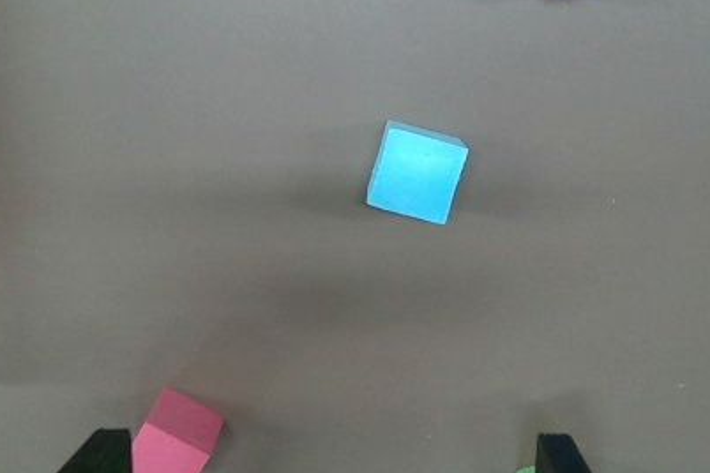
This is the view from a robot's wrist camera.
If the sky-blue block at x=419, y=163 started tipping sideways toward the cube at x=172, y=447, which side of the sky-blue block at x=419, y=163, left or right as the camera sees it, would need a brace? left
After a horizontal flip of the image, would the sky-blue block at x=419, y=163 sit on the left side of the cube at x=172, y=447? yes
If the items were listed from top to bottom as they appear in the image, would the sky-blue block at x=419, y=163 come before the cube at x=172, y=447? yes
